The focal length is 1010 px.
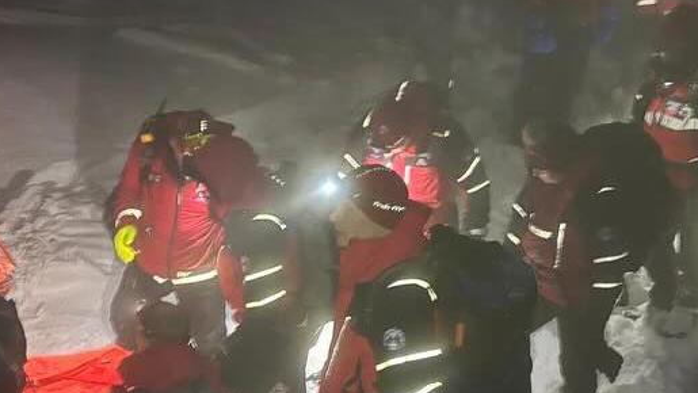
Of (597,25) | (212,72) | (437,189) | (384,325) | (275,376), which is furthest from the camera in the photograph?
(212,72)

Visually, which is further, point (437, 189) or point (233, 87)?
point (233, 87)

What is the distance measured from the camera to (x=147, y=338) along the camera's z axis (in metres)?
3.71

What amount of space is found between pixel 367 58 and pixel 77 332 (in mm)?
4931

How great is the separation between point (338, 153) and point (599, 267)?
3.50 metres

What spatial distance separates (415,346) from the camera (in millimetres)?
3598

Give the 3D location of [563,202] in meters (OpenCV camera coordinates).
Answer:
(1.01, 0.04, 5.00)

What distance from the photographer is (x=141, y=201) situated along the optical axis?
5100 mm

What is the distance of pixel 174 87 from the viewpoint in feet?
31.0

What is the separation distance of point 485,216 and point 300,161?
2.30 metres

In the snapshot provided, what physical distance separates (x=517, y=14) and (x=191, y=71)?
3.29m

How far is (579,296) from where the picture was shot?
16.6 feet

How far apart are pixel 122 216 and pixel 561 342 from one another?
2328 millimetres

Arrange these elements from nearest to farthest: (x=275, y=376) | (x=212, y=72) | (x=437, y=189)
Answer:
(x=275, y=376) → (x=437, y=189) → (x=212, y=72)

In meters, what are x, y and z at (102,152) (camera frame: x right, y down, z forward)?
(-2.03, -0.36, 8.19)

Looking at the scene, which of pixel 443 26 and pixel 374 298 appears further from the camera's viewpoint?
pixel 443 26

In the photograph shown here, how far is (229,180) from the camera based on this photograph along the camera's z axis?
495 cm

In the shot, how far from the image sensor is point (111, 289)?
6448 millimetres

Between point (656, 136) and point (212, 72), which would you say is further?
point (212, 72)

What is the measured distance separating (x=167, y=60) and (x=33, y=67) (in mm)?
1311

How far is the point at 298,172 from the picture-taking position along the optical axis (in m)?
6.80

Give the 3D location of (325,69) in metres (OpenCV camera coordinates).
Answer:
(-0.25, -1.24, 10.12)

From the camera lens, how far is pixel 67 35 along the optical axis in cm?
1040
